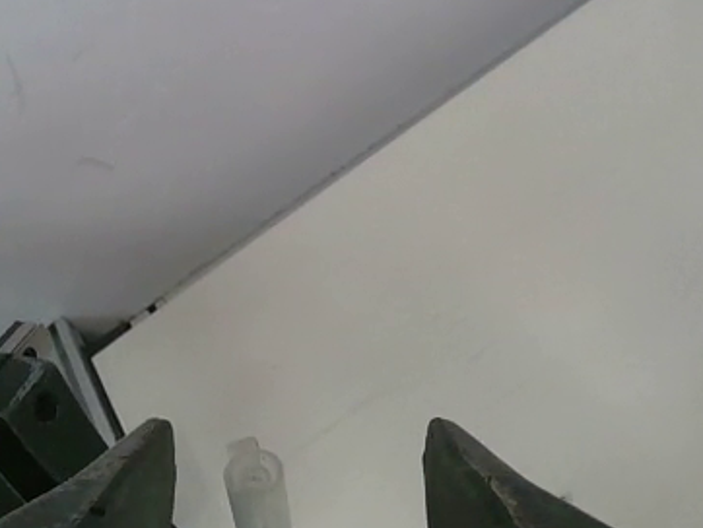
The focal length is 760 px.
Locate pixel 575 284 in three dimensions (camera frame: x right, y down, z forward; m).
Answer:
(0.163, 0.016, 0.565)

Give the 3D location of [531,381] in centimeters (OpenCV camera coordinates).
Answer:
(12.3, 8.2, 52.5)

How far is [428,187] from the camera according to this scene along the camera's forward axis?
67.7 cm

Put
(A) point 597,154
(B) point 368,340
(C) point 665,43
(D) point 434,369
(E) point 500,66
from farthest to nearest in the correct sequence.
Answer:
(E) point 500,66, (C) point 665,43, (A) point 597,154, (B) point 368,340, (D) point 434,369

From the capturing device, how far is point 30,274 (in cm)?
69.2

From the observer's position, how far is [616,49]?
71.0 cm

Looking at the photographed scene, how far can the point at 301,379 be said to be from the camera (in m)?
0.590

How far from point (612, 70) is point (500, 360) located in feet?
1.005

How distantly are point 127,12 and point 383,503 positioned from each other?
1.407 feet

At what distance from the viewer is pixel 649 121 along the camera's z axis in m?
0.642

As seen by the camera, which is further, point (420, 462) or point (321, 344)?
point (321, 344)

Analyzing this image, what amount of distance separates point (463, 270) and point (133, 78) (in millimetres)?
318

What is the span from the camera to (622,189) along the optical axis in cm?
60.7

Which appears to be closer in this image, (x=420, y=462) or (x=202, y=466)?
(x=420, y=462)

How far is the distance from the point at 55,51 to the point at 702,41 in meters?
0.537

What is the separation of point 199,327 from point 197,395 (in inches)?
2.81

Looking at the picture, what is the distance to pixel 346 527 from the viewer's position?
49.8 centimetres

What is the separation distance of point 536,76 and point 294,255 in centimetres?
27.7

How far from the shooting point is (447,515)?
0.124m

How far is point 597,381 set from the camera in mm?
509

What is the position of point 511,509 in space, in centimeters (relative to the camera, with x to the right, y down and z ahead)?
(2.1, 3.2, 9.6)

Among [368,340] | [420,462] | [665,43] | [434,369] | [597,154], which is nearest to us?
[420,462]
